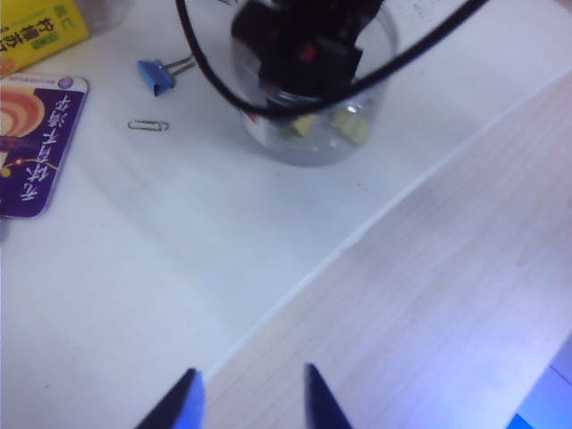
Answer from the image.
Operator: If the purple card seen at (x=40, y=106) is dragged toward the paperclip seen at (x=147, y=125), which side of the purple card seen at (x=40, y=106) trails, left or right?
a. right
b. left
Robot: b. left
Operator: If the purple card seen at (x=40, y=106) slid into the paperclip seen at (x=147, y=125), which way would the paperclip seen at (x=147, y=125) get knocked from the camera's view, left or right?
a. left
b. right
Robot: b. right
